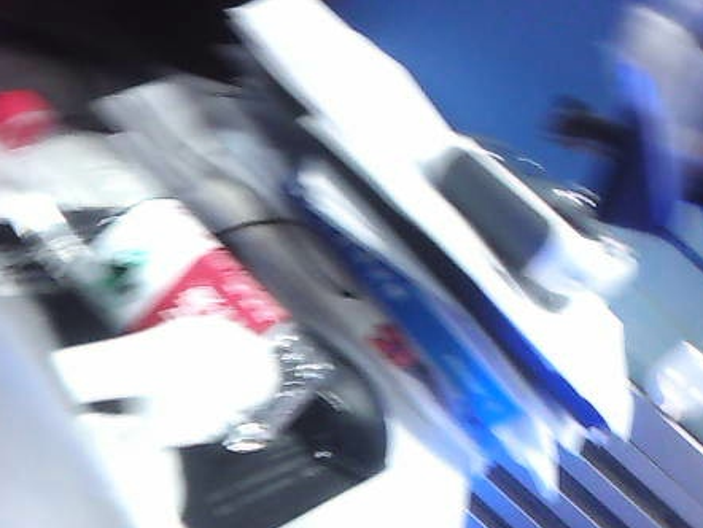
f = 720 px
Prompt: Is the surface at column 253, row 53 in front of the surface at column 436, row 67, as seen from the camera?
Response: Yes

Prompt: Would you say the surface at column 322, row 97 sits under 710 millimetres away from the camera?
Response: Yes

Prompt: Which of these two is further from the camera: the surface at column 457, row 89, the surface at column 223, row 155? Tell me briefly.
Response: Probably the surface at column 457, row 89.

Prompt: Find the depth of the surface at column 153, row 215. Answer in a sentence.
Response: The camera is 351 millimetres from the surface at column 153, row 215.

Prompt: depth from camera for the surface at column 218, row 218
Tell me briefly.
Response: 502 millimetres, roughly.

